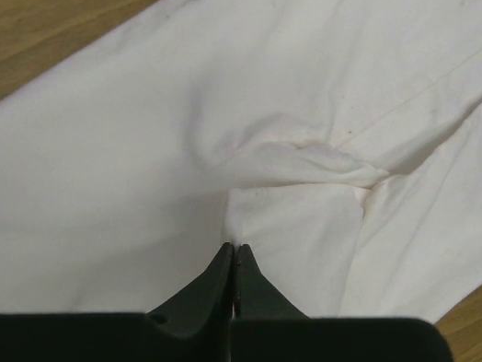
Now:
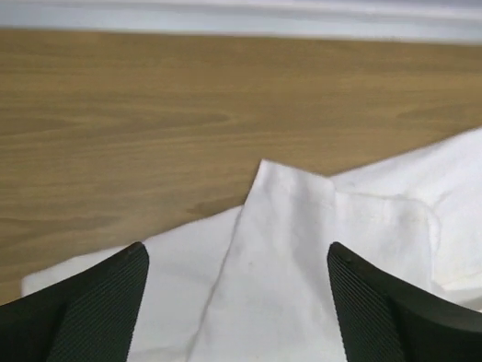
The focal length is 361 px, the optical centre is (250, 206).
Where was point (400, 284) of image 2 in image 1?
on the gripper
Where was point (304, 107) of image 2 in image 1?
out of view
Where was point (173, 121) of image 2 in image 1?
out of view
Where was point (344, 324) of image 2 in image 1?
on the gripper
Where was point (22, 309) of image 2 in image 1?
on the gripper
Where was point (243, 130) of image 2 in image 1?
out of view
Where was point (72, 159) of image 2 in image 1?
out of view
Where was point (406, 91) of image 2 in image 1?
out of view
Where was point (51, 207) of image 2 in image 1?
out of view
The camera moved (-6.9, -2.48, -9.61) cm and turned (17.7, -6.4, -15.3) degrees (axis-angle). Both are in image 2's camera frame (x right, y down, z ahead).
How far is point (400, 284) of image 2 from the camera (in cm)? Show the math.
Match in image 1: it moves with the camera, so can't triangulate
Depth by eye ~ 9.8 cm
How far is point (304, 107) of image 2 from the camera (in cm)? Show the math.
Match in image 1: out of view, so can't triangulate
Depth by eye ~ 30.2 cm
